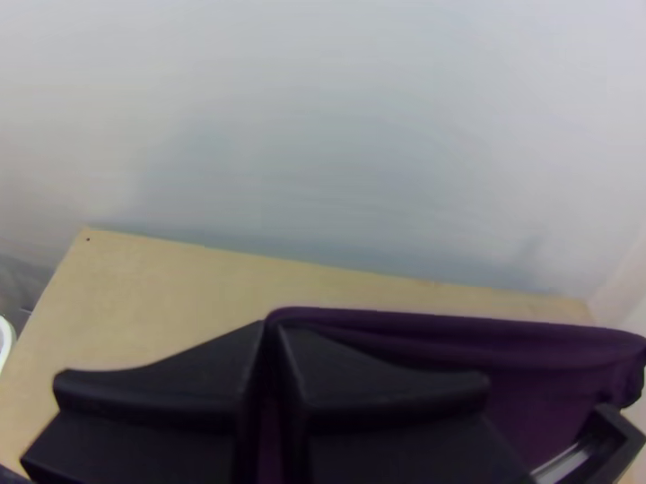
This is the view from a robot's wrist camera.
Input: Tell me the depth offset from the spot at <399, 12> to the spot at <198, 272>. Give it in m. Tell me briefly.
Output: Depth difference is 0.150 meters.
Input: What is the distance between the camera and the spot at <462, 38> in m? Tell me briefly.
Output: Its depth is about 0.279 meters.
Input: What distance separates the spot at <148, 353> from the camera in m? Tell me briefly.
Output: 0.303 meters from the camera.
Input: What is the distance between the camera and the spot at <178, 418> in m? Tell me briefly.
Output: It's 0.035 meters away.
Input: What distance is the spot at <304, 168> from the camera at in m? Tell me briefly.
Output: Looks like 0.393 meters.
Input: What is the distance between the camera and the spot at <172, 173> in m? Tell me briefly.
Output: Around 0.379 meters.
